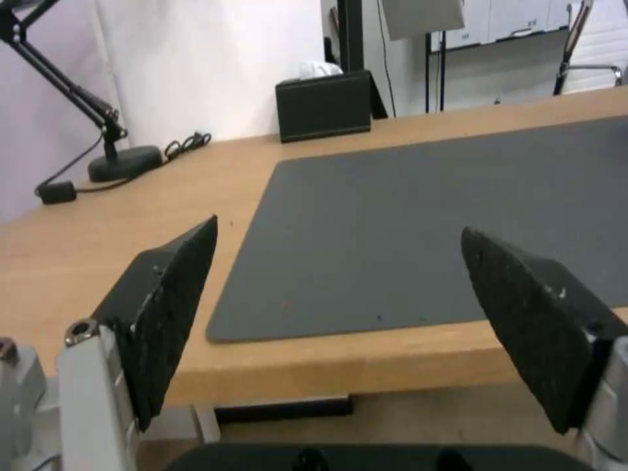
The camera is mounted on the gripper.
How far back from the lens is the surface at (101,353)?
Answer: 2.8 inches.
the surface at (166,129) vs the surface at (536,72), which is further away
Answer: The surface at (536,72).
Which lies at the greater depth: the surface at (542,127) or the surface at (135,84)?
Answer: The surface at (135,84).
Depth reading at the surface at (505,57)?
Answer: 110.1 inches.
